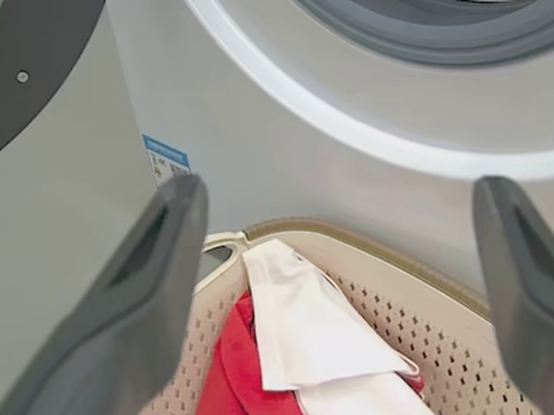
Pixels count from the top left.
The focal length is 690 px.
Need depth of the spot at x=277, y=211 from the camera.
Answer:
Estimated at 23.3 in.
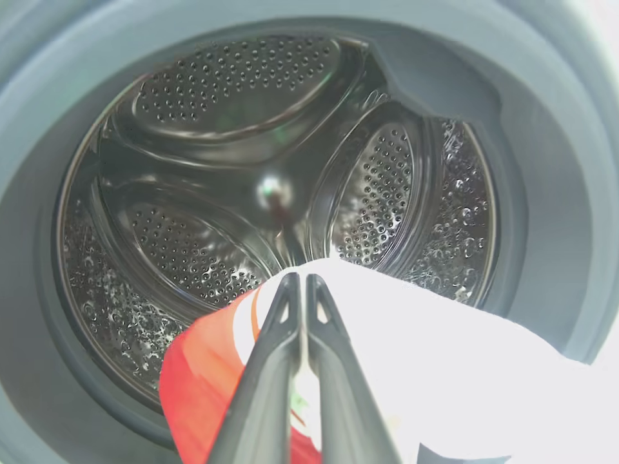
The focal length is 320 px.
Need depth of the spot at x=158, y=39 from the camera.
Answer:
Estimated at 3.5 in.
